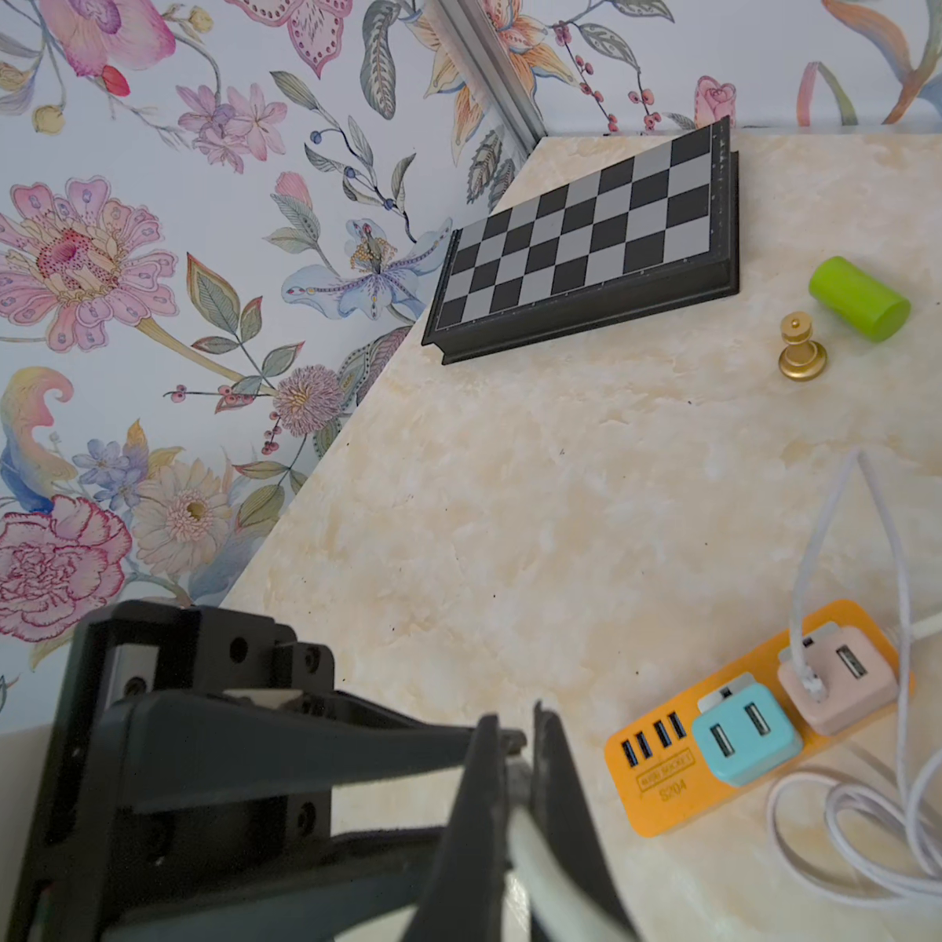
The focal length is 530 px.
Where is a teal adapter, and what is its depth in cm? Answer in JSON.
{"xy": [749, 740], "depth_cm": 22.8}
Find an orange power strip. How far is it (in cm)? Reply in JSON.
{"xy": [670, 790], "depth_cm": 27.6}
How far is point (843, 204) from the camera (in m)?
0.405
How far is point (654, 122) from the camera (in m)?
0.587
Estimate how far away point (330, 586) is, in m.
0.544
